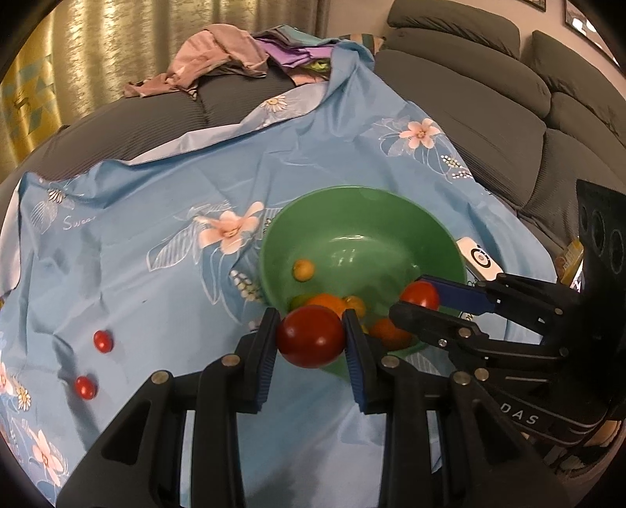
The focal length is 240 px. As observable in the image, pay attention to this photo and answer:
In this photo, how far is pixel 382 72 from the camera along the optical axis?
23.54 inches

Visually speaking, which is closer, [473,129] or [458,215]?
[458,215]

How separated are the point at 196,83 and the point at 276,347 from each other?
24.68 inches

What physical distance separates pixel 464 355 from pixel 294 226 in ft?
0.713

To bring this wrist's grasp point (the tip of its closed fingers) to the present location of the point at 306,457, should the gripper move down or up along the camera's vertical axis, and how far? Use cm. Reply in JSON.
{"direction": "down", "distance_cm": 13.2}

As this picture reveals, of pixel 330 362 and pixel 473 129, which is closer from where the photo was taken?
pixel 330 362

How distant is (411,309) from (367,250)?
19.0cm

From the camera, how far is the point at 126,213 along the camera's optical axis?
1.147 feet

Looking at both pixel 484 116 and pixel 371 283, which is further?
pixel 484 116

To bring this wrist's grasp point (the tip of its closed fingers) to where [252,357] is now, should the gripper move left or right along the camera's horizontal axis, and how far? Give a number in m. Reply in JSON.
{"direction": "left", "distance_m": 0.022}

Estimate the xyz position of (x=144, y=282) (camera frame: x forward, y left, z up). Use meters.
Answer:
(0.252, 0.217, -0.035)

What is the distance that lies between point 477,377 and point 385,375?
41 mm

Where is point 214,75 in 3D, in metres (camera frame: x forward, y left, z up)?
(0.448, 0.253, 0.461)

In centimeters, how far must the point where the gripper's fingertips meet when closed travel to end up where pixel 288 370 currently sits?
9.8

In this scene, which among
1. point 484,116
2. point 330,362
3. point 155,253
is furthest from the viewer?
point 484,116

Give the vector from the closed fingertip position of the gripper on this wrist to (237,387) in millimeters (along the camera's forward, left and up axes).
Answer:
(-63, 25, -9)

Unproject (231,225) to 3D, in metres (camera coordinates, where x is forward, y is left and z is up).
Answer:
(0.319, 0.115, 0.042)

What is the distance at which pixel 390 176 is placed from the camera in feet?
1.579

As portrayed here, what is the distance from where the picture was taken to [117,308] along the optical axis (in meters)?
0.226

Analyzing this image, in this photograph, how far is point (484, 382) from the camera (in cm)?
6.7

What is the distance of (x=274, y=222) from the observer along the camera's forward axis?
0.238 m

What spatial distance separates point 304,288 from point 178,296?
0.514 ft

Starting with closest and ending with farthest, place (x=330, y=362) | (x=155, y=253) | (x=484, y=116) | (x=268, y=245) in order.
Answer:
(x=330, y=362) → (x=268, y=245) → (x=155, y=253) → (x=484, y=116)

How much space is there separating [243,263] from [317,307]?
176 millimetres

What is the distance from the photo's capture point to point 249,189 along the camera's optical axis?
1.281 feet

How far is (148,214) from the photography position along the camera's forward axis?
0.348 meters

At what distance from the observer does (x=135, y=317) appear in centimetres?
23.2
